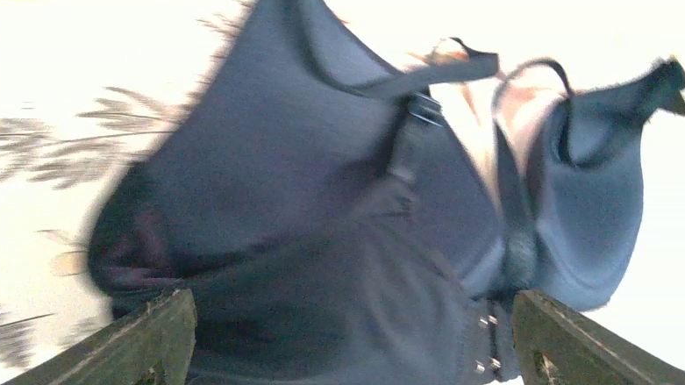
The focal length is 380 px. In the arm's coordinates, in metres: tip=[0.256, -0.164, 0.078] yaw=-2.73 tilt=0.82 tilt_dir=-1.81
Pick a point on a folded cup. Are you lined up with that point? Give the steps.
Folded cup: at (324, 184)
Where the gripper would land if lowered vertically: (289, 294)
Gap right in the picture ~ 0.025 m
Gap up in the picture ~ 0.043 m
Picture right, in the arm's axes = (cos(yaw), sin(yaw)) = (cos(-2.73), sin(-2.73)) = (-0.916, -0.400)
Picture up, in the arm's axes = (-sin(yaw), cos(yaw)) = (0.400, -0.916)
Move = gap right * picture right + gap up * picture up = 0.025 * (-0.916, -0.400) + 0.043 * (0.400, -0.916) = (-0.006, -0.049) m
Goal = tip + move = (0.256, -0.164) + (-0.006, -0.049) = (0.250, -0.213) m
Distance to move = sqrt((-0.006)**2 + (-0.049)**2) = 0.049 m
Lined up (within 0.02 m)? 0.049 >= 0.02, so no
